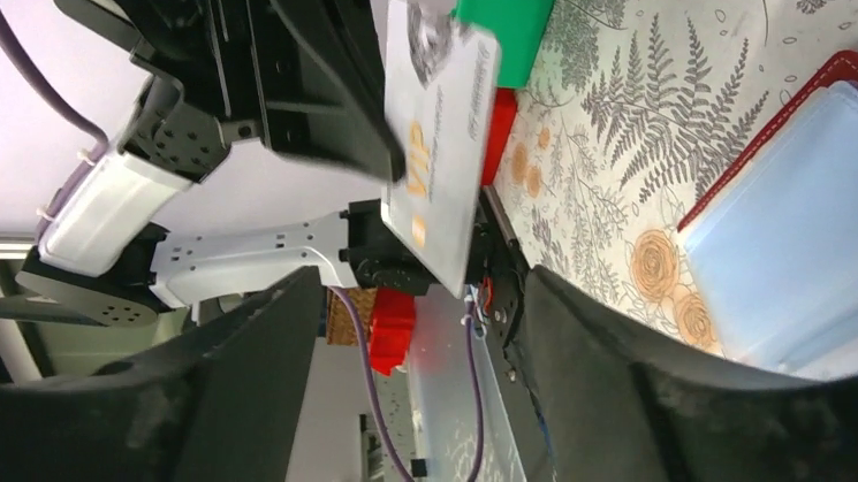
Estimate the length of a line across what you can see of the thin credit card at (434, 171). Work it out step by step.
Real size ~ 8.6 cm
Opposite edges: (428, 269), (445, 14)
Size in pixels = sqrt((445 - 428)**2 + (269 - 14)**2) = 256 px
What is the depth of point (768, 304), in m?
0.187
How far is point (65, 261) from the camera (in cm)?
41.4
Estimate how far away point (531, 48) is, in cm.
43.7
